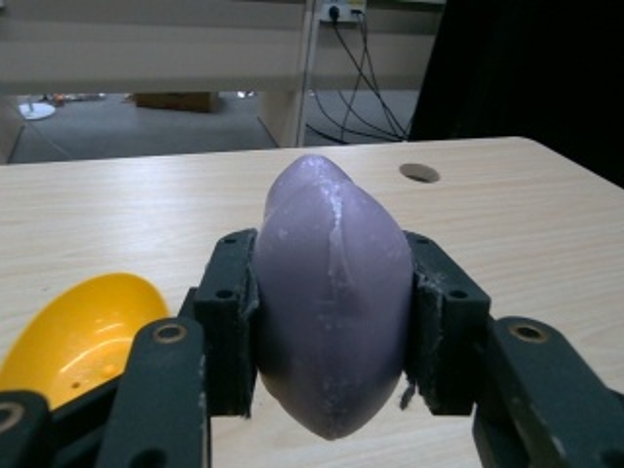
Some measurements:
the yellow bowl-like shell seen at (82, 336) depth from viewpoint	0.234 m
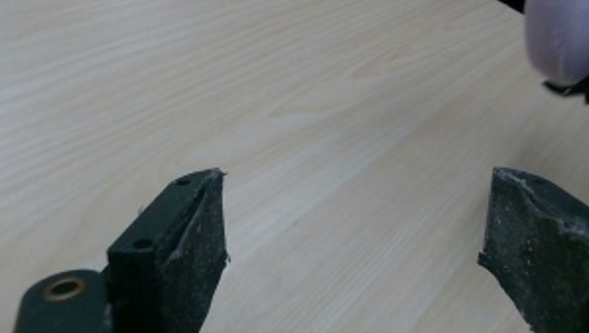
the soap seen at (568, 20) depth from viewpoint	0.164 m
